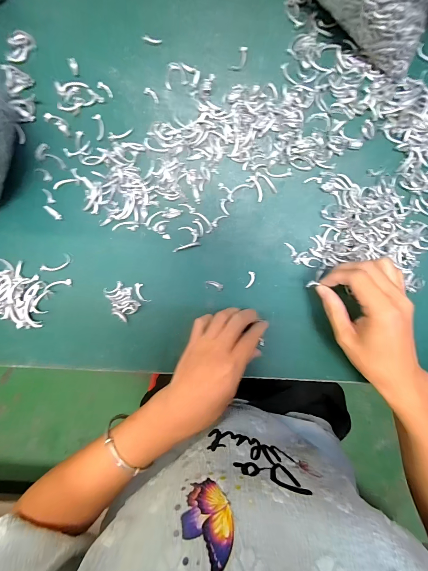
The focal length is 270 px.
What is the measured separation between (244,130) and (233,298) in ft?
0.646

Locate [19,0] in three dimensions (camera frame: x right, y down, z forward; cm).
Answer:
(-22.8, -33.5, 31.4)

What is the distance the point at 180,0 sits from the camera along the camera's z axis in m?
0.325

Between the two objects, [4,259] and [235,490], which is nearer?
[235,490]

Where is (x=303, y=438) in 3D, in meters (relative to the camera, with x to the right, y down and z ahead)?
(0.112, 0.191, 0.333)

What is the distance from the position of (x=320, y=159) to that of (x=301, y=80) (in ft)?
0.327

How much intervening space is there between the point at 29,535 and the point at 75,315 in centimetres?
19.6

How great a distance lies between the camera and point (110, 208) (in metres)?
0.304

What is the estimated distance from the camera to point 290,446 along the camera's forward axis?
295mm

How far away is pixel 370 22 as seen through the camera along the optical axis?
27.5 centimetres

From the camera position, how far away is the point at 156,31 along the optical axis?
321 mm

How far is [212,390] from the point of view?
0.807ft

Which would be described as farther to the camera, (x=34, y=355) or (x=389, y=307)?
(x=34, y=355)

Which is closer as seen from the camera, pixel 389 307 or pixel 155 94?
pixel 389 307

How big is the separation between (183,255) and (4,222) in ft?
0.663

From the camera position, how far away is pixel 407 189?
0.320m

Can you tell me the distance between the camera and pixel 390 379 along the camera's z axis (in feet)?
0.772

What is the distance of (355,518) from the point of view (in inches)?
7.80

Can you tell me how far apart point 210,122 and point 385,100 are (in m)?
0.212

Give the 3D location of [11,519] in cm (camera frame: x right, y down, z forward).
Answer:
(-18.4, 21.3, 24.4)

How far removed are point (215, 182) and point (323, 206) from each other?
0.428 ft
